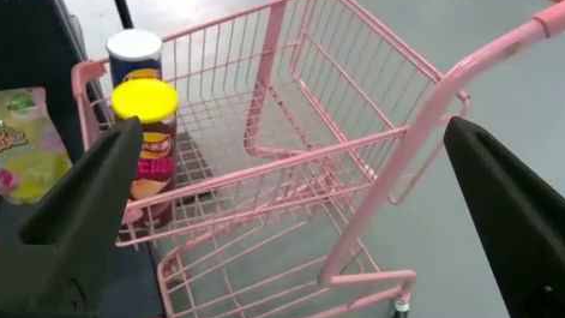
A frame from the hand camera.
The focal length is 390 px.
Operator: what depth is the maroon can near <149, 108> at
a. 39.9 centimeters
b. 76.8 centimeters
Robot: a.
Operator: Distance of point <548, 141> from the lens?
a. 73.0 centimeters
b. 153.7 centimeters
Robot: b.
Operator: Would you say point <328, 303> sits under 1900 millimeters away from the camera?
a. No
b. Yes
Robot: b.
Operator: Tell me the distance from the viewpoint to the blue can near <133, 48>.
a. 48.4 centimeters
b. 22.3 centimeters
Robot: a.
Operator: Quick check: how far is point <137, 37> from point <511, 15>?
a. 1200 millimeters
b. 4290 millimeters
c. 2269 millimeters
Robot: c.
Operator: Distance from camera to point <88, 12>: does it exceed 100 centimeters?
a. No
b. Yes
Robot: b.
